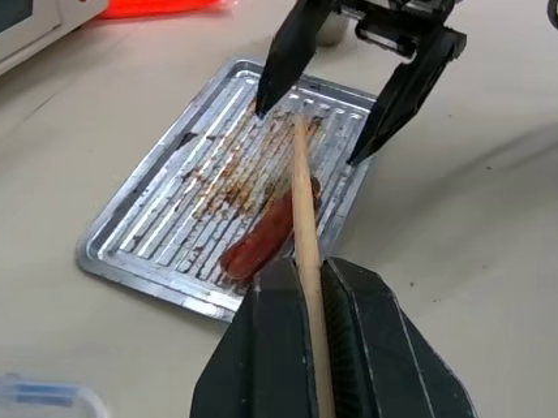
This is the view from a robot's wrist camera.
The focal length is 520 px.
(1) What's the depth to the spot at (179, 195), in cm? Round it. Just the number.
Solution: 32
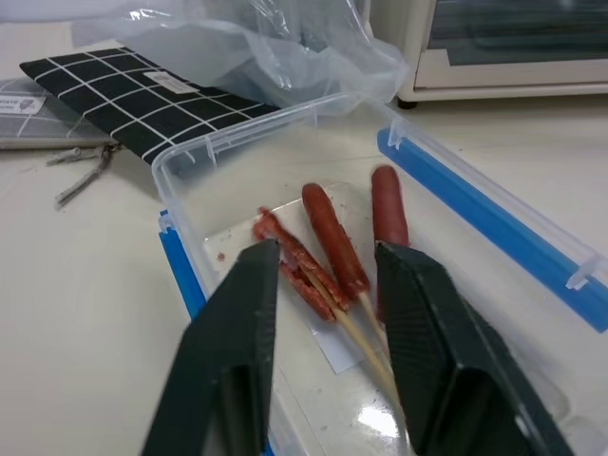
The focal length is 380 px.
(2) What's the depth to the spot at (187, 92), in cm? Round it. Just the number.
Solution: 30
